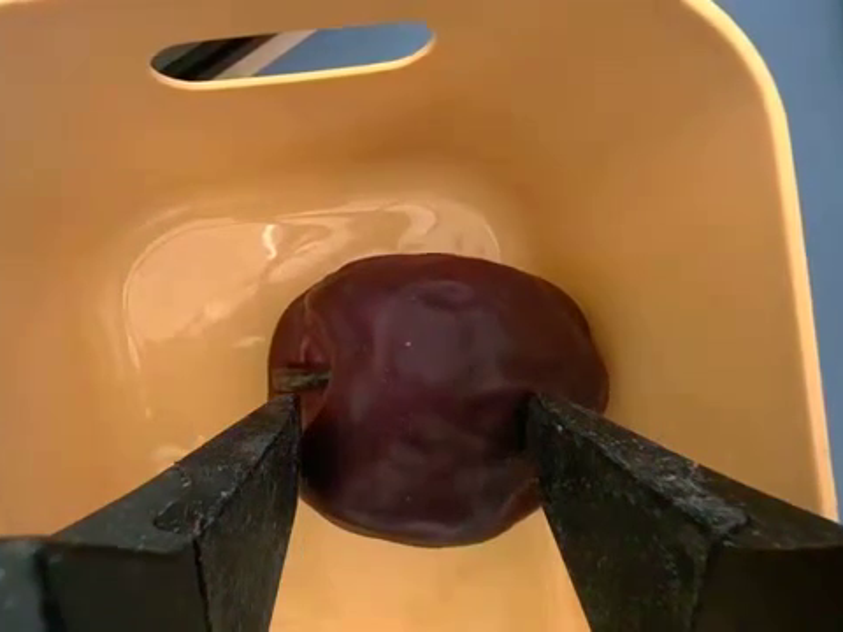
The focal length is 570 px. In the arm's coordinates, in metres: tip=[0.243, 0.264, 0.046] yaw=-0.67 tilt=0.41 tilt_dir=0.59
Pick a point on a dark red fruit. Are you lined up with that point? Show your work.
Dark red fruit: at (432, 395)
Spot straight below the gripper: (427, 420)
Offset right in the image ~ 0.001 m
Offset up in the image ~ 0.006 m
Image right, in the arm's axes = (cos(yaw), sin(yaw)) = (cos(-0.67), sin(-0.67)) = (0.784, -0.621)
Image up, in the arm's axes = (-sin(yaw), cos(yaw)) = (0.621, 0.784)
Move = offset right * image right + offset up * image up = 0.001 * (0.784, -0.621) + 0.006 * (0.621, 0.784) = (0.005, 0.004) m
Goal = tip + move = (0.243, 0.264) + (0.005, 0.004) = (0.248, 0.268) m
Length of the move = sqrt(0.005**2 + 0.004**2) = 0.006 m
Lined up (within 0.02 m)? 0.006 < 0.02, so yes
